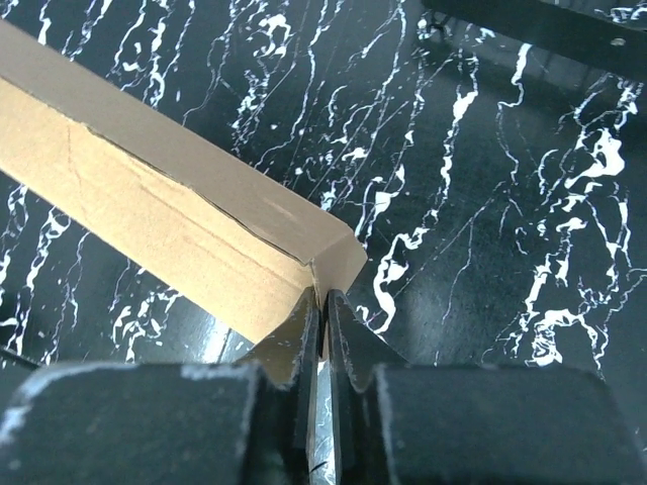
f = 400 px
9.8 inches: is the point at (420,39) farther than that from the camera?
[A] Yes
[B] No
[A]
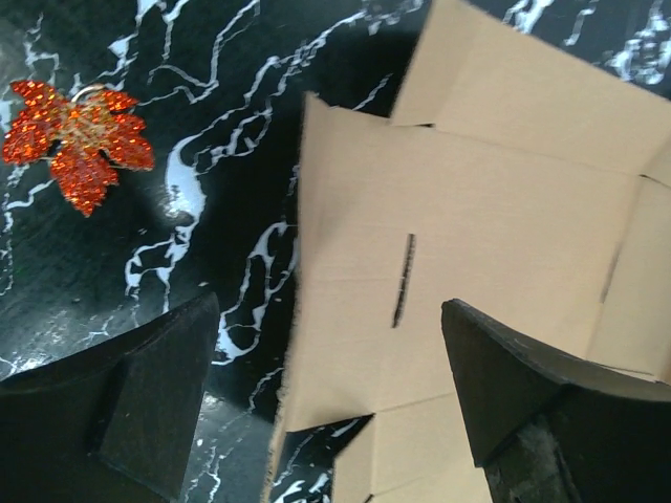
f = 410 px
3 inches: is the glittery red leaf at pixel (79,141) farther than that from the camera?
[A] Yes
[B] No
[A]
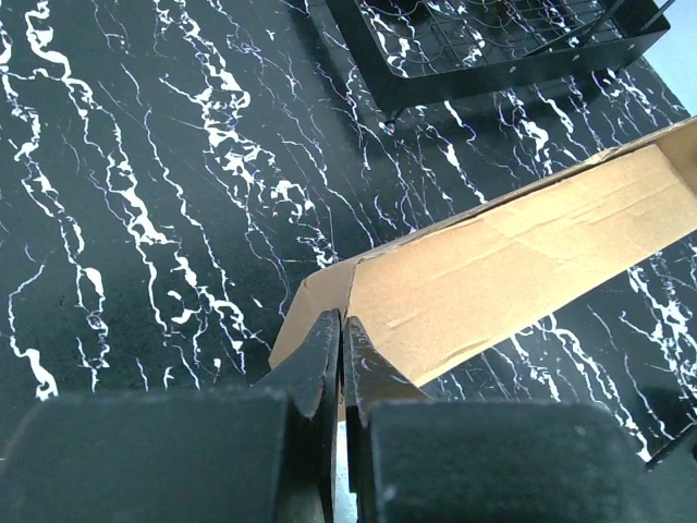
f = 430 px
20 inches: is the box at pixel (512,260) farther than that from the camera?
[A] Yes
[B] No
[B]
